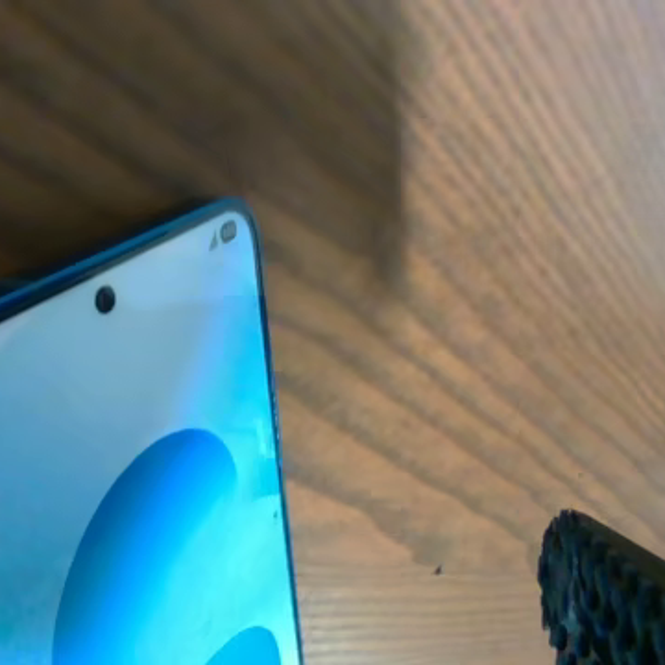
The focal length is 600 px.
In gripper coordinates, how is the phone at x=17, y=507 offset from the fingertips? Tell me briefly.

It's 33 millimeters left, 19 millimeters up and 13 millimeters back.

